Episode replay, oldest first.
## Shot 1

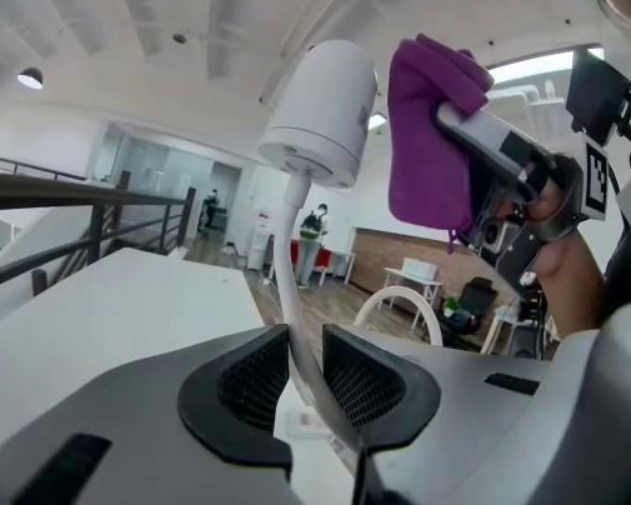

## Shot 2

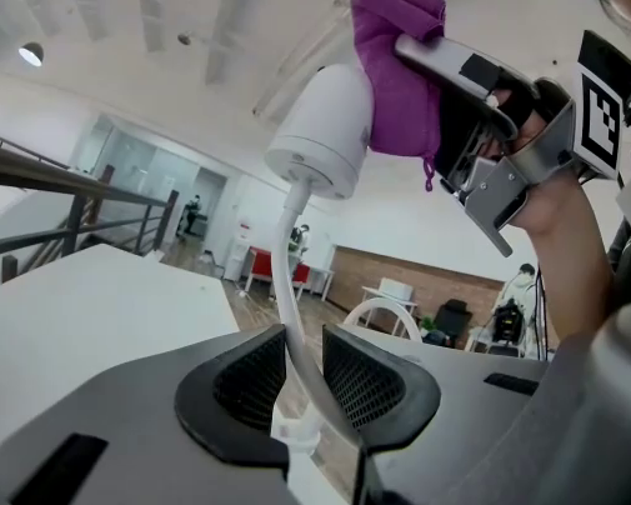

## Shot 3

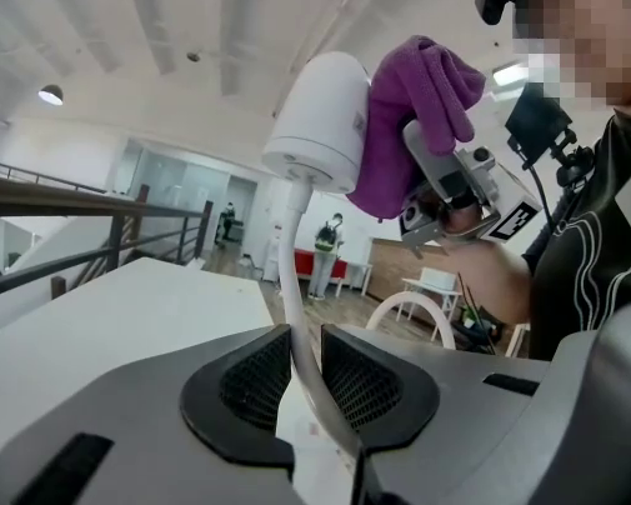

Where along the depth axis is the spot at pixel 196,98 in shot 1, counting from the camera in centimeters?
roughly 279 centimetres
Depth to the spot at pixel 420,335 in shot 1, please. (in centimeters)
roughly 279 centimetres
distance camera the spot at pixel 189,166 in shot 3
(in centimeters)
roughly 465 centimetres
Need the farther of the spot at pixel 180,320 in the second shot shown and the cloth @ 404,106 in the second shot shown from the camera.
the spot at pixel 180,320 in the second shot shown
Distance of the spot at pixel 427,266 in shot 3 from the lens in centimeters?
roughly 332 centimetres
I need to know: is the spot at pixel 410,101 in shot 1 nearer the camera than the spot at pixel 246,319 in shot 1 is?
yes
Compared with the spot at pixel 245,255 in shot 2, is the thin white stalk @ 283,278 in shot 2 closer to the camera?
yes
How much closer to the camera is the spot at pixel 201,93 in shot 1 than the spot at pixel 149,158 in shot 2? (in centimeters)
99 centimetres
